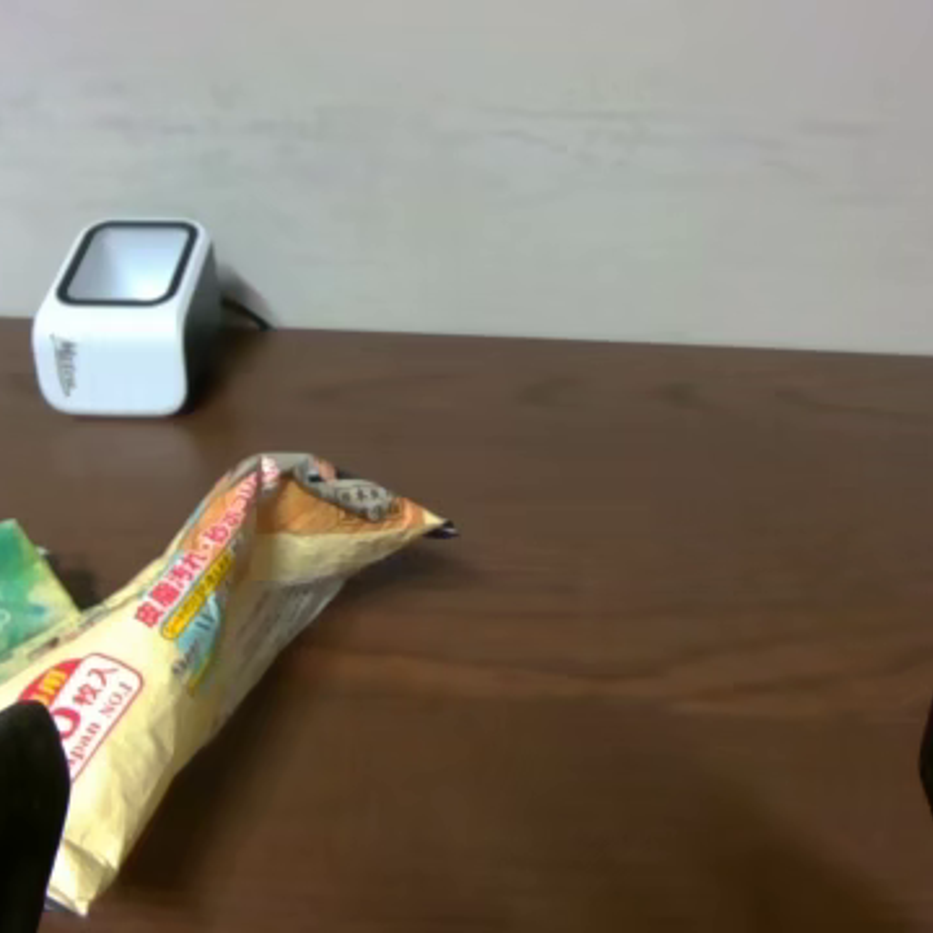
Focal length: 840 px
Considering the white barcode scanner at (125,327) and the yellow snack bag at (141,677), the one nearest the gripper tips turns out to be the yellow snack bag.
